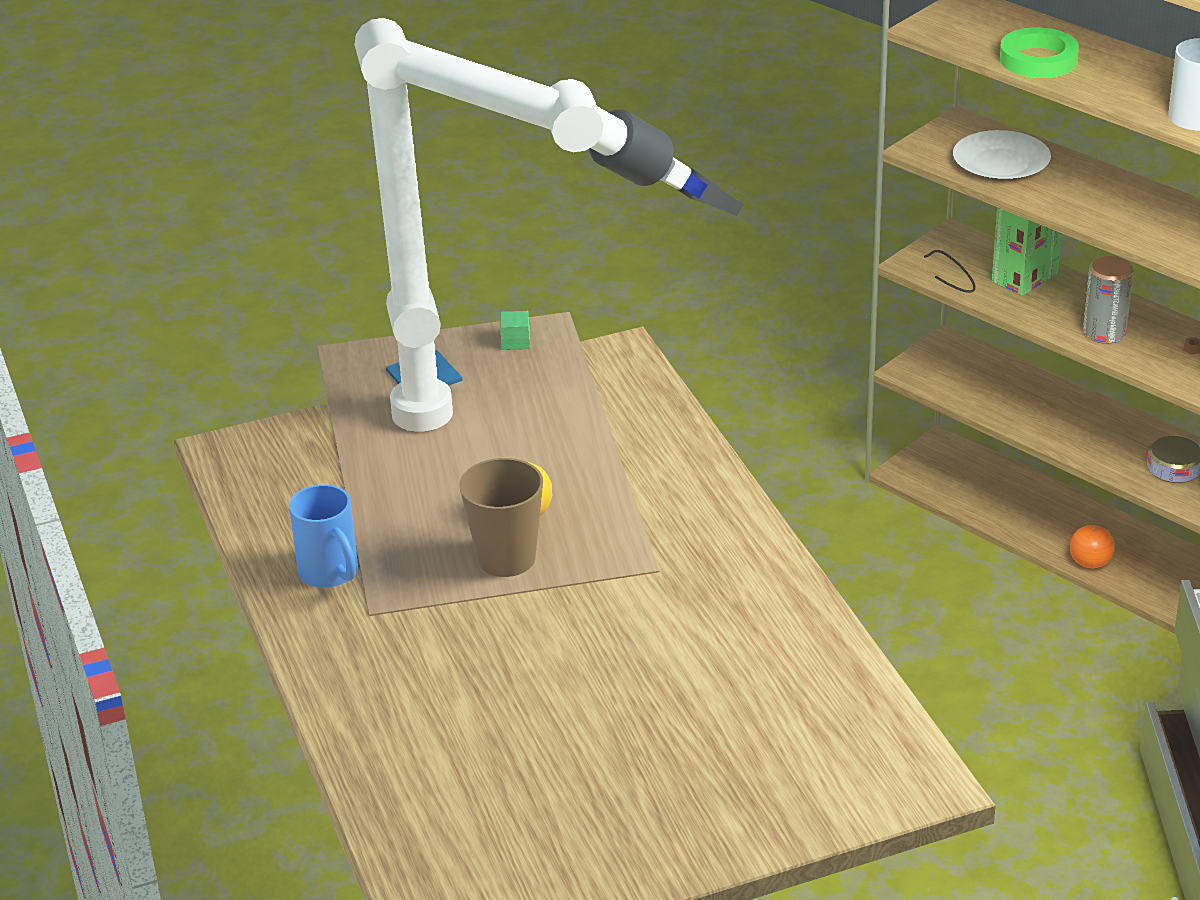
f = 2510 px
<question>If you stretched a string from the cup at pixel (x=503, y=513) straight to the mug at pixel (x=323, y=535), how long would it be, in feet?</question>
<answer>0.6ft</answer>
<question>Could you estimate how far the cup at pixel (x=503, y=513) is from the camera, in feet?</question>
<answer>8.6ft</answer>
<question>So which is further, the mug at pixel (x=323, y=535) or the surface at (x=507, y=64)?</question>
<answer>the surface at (x=507, y=64)</answer>
